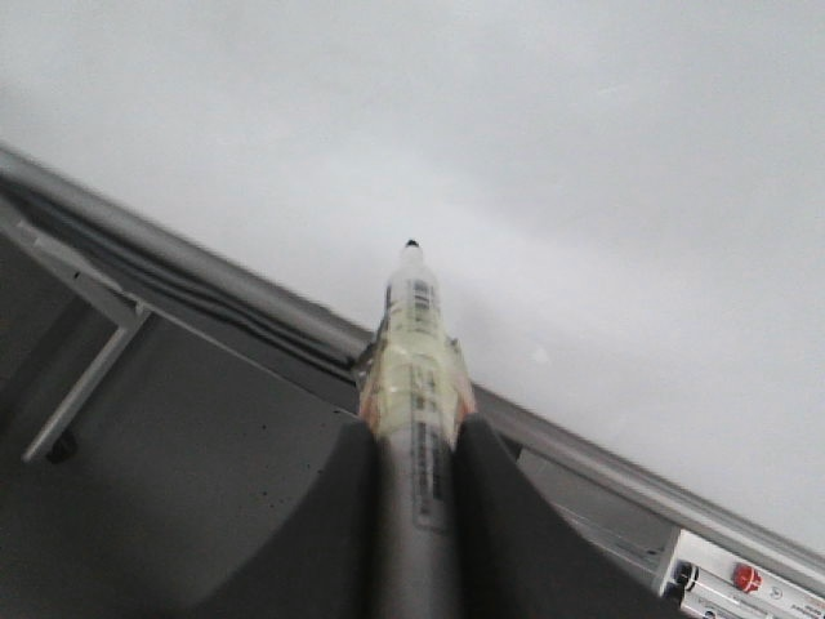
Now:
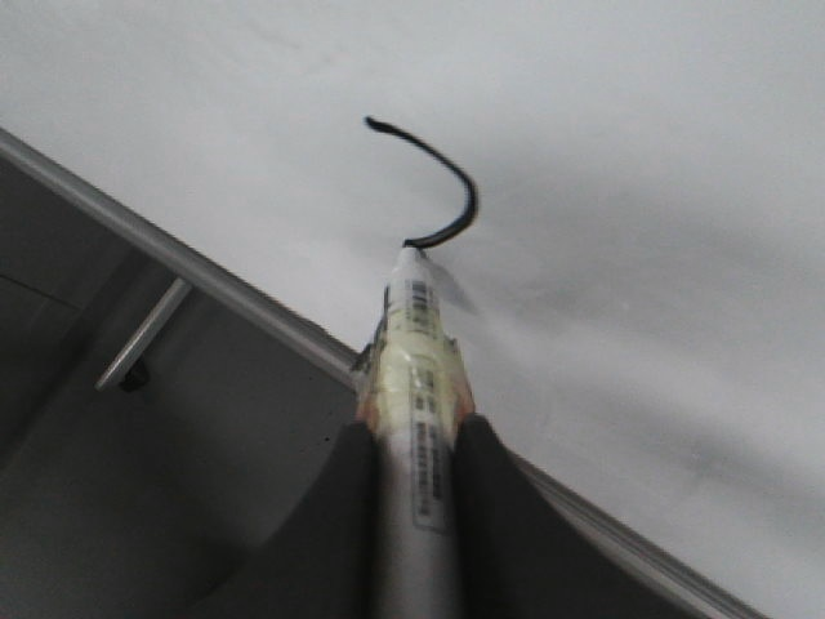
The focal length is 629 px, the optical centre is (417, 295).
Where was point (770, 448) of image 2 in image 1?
[631, 333]
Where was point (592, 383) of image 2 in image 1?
[526, 312]
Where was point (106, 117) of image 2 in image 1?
[161, 161]
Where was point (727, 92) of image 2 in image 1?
[587, 123]
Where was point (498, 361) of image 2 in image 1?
[463, 309]
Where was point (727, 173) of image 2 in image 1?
[591, 166]
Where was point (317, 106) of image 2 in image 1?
[343, 143]
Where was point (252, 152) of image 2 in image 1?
[287, 178]
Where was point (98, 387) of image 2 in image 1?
[26, 459]
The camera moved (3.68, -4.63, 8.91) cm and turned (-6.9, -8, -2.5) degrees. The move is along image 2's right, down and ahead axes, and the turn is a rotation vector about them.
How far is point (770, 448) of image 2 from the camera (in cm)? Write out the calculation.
Same point in image 1: (631, 333)
Lens distortion: small
With the camera's turn undone = (631, 333) rotated by (6.9, 8, 2.5) degrees = (734, 269)
Shift in y = 269 - 448 = -179 px
Pixels from centre = 269 - 295 = -26 px
Depth = (focal length * move down - pixels from centre * move ahead) / shift = (629 * (-4.63) - (-26) * 8.91) / (-179) = (-2912.27 - (-231.66)) / (-179) = -2680.61 / (-179) = 15.0 cm
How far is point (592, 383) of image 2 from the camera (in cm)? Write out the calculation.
Same point in image 1: (526, 312)
Lens distortion: small
With the camera's turn undone = (526, 312) rotated by (6.9, 8, 2.5) degrees = (621, 242)
Shift in y = 242 - 383 = -141 px
Pixels from centre = 242 - 295 = -53 px
Depth = (focal length * move down - pixels from centre * move ahead) / shift = (629 * (-4.63) - (-53) * 8.91) / (-141) = (-2912.27 - (-472.23)) / (-141) = -2440.04 / (-141) = 17.3 cm
